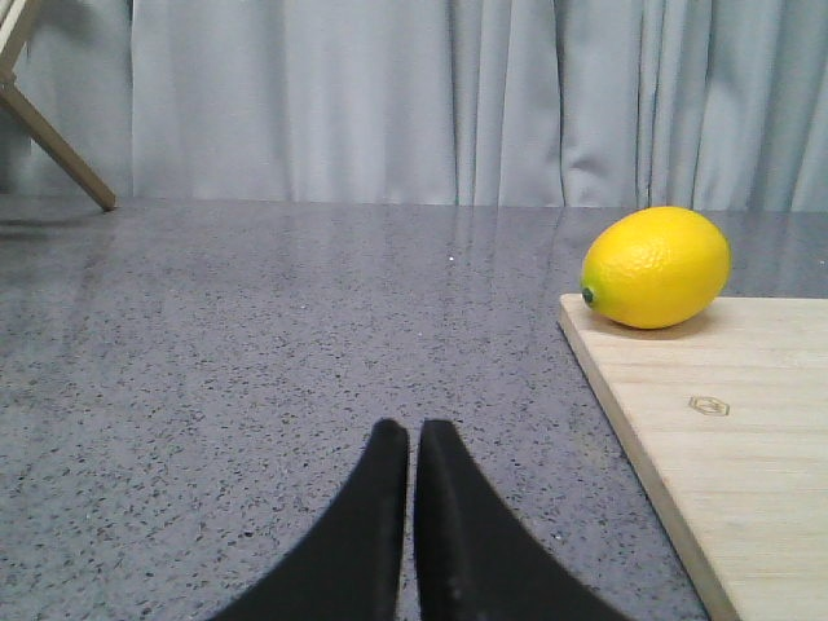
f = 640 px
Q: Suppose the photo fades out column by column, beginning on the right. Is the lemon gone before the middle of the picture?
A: Yes
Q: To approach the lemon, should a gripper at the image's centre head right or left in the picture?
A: Right
